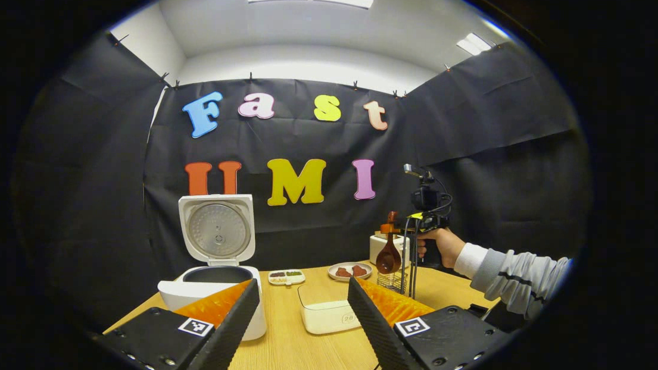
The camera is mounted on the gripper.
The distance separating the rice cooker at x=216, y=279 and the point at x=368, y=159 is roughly 105.6cm.
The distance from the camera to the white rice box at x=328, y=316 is 31.9cm.
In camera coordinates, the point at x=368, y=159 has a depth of 116.1cm.
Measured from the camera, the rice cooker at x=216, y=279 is 40.0cm away.
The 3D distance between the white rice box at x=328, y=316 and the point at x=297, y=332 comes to 9.9cm.
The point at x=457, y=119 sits 94.1cm from the camera.
